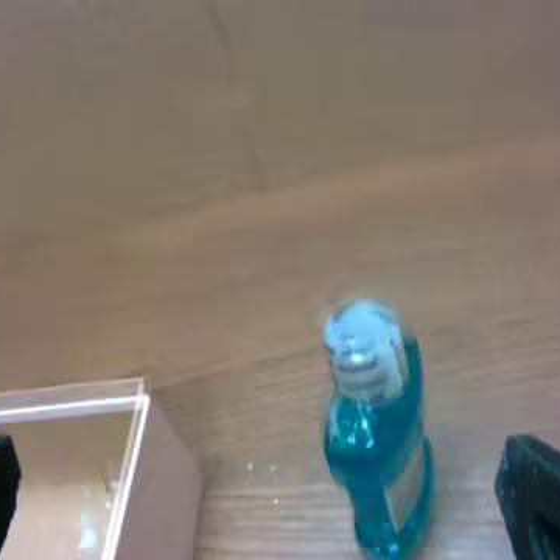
<question>Is the closest approach of the TCP's axis to the mouthwash bottle at column 377, row 448 within 5 cm?</question>
<answer>no</answer>
<question>What is the depth gap between the gripper fingertips and the mouthwash bottle at column 377, row 448, along the approach direction only? (Unit: centimeters)</question>
<answer>about 8.6 cm</answer>
